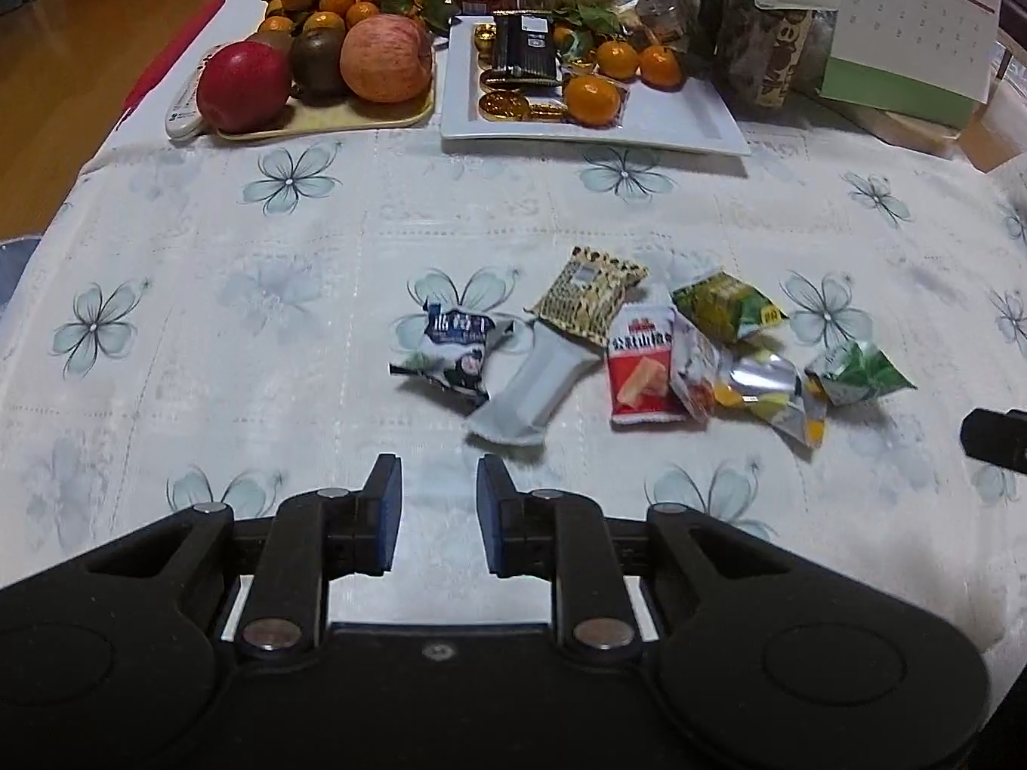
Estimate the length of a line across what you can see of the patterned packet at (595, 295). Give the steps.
True size ~ 4.0 cm
Edges: (559, 274), (619, 310)
Apparent size = sqrt((619 - 559)**2 + (310 - 274)**2) = 70 px
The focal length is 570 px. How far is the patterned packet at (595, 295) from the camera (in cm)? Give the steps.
Distance from the camera = focal length * true size / apparent size = 570 * 4.0 / 70 = 32.6 cm
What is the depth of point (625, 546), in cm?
9.6
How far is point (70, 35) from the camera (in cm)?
148.7
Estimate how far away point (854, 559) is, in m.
0.230
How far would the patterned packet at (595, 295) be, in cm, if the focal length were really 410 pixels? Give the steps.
Distance from the camera = focal length * true size / apparent size = 410 * 4.0 / 70 = 23.4 cm
